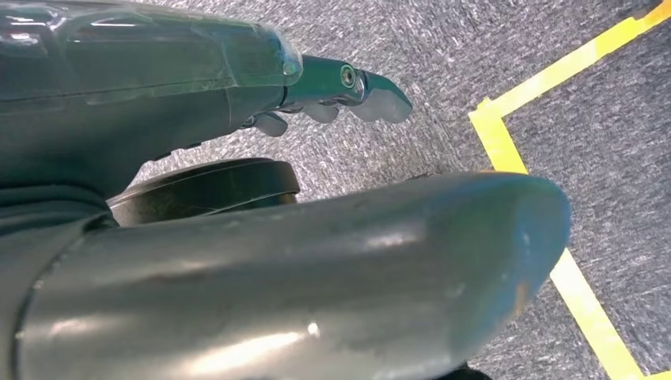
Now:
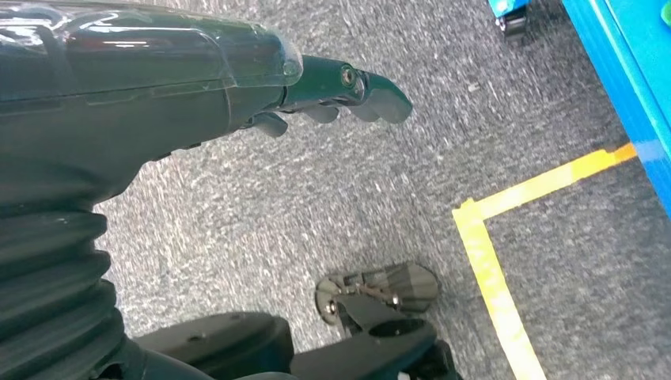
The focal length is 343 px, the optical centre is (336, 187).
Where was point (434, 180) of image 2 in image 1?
[446, 84]
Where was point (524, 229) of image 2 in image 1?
[546, 120]
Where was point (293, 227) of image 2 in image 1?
[310, 157]
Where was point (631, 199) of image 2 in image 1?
[664, 67]
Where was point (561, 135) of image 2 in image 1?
[582, 10]
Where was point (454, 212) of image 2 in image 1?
[471, 115]
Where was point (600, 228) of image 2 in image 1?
[631, 105]
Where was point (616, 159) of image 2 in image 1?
[646, 25]
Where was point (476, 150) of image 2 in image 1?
[489, 45]
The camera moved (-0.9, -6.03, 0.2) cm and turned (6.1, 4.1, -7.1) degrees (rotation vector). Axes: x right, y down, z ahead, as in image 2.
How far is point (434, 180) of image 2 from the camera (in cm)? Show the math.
Same point in image 1: (446, 84)
Lens distortion: small
With the camera's turn undone = (446, 84) rotated by (-6.1, -4.1, 7.1) degrees = (426, 136)
Parallax in y = 136 − 180 = -44 px
Pixels from centre = 136 − 187 = -51 px
Depth = (focal length × move down − pixels from centre × move ahead) / parallax = (343 × (-6.03) − (-51) × 0.2) / (-44) = (-2068.29 − (-10.2)) / (-44) = -2058.09 / (-44) = 46.8 cm
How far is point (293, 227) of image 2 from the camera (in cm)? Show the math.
Same point in image 1: (310, 157)
Lens distortion: small
With the camera's turn undone = (310, 157) rotated by (-6.1, -4.1, 7.1) degrees = (287, 189)
Parallax in y = 189 − 227 = -38 px
Pixels from centre = 189 − 187 = 2 px
Depth = (focal length × move down − pixels from centre × move ahead) / parallax = (343 × (-6.03) − 2 × 0.2) / (-38) = (-2068.29 − 0.4) / (-38) = -2068.69 / (-38) = 54.4 cm
